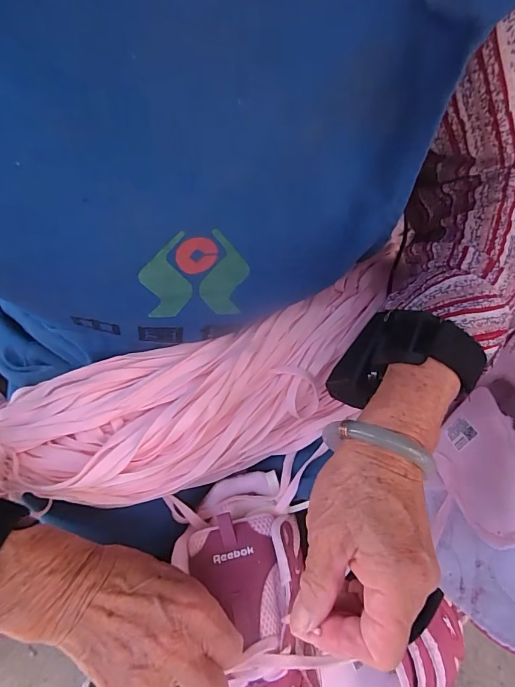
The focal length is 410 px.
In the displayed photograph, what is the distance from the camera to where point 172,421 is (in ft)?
0.92

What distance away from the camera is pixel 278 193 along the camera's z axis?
0.750 ft

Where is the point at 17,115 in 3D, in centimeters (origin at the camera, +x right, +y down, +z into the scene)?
(-8.9, -8.5, 17.4)

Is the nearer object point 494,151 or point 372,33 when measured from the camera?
point 372,33

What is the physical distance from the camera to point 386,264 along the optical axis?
0.34 meters

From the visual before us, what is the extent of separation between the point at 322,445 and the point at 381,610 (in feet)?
0.51

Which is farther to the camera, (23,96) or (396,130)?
(396,130)

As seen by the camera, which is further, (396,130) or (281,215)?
(281,215)

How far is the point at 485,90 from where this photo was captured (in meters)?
0.20

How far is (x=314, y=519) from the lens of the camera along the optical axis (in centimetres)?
20.0

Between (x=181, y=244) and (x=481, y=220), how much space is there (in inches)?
6.81

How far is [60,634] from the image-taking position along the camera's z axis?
224 millimetres

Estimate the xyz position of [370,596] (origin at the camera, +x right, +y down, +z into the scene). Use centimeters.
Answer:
(5.4, 12.0, 17.8)

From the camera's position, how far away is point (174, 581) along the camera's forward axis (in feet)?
0.80

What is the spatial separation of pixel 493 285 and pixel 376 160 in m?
0.10

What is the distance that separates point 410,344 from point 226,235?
12.4 cm

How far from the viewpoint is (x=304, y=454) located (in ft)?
1.09

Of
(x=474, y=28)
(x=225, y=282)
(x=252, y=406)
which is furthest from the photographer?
(x=252, y=406)

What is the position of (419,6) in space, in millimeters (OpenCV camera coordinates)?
(62, -125, 160)

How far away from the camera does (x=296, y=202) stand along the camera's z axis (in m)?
0.23

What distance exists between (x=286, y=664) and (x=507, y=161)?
1.133ft

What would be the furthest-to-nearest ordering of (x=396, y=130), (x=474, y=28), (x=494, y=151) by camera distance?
(x=494, y=151) → (x=396, y=130) → (x=474, y=28)

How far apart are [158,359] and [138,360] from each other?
0.046 feet
